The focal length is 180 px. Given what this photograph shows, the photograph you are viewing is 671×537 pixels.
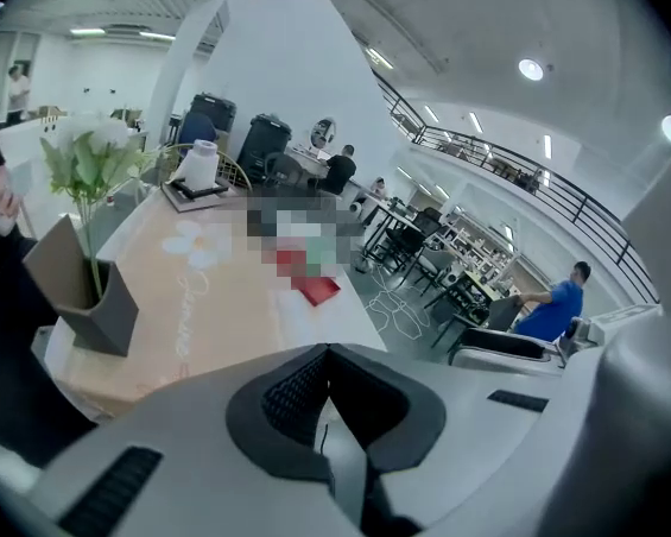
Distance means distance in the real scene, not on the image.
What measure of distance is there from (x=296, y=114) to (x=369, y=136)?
1599mm

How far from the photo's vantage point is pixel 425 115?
410.2 cm

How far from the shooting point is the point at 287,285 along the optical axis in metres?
0.402

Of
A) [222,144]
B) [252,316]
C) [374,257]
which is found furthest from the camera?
[374,257]

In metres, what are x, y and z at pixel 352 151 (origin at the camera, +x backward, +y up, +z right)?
(-2.525, 1.866, 0.284)

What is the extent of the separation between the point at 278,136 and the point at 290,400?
2.708 metres

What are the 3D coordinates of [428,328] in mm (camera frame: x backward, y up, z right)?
(-1883, -687, 1051)

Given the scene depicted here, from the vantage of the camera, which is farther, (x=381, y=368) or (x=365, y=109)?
(x=365, y=109)

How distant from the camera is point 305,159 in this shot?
264.9 centimetres

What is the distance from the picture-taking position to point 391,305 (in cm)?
185.8

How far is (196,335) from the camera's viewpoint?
0.220m

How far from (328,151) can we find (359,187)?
92.2cm

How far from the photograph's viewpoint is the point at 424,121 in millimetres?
4316

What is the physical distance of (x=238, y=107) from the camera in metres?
1.792

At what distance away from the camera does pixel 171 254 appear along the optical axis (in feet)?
0.924

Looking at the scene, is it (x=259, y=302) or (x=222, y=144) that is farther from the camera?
(x=222, y=144)

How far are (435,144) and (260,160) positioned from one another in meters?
5.135

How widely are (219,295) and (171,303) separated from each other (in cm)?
8.4

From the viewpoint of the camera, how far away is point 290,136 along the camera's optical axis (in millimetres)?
2056

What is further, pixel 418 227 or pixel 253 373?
pixel 418 227

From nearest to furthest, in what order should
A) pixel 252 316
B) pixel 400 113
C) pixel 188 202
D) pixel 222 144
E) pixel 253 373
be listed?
pixel 253 373
pixel 252 316
pixel 188 202
pixel 222 144
pixel 400 113

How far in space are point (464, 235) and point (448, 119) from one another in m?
3.403

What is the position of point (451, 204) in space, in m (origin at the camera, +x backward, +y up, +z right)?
(-4.007, 1.590, 3.006)
